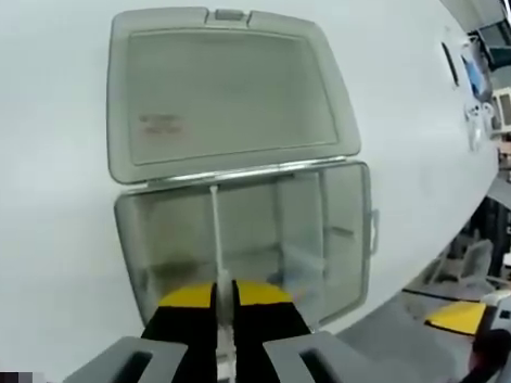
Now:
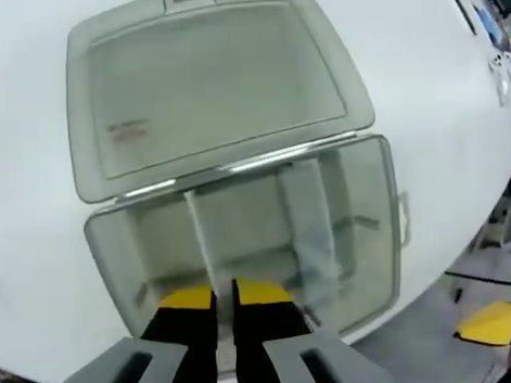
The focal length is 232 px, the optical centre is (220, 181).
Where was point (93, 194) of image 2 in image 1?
[125, 176]
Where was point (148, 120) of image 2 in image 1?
[179, 118]
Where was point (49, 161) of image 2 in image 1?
[62, 138]
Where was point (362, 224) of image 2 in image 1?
[338, 233]
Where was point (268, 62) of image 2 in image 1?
[282, 88]
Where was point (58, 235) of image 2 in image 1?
[58, 215]
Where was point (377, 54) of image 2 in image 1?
[366, 94]
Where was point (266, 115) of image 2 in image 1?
[276, 132]
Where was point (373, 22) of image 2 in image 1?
[369, 65]
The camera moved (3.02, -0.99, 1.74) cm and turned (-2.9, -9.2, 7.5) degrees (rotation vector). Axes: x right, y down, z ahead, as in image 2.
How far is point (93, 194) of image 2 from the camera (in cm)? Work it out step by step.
Match in image 1: (125, 176)
Lens distortion: too large to triangulate
Depth by eye ≈ 10.0 cm
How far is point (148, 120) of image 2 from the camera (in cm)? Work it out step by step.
Match in image 1: (179, 118)
Lens distortion: small
With the camera's turn undone = (179, 118) rotated by (2.9, 9.2, -7.5) degrees = (208, 110)
Disparity in x = 208 - 148 = 60 px
Pixels from centre = 208 - 220 = -12 px
Depth = (focal length * move right - pixels from centre * move ahead) / disparity = (232 * 3.02 - (-12) * 1.74) / 60 = (700.64 - (-20.88)) / 60 = 721.52 / 60 = 12.0 cm
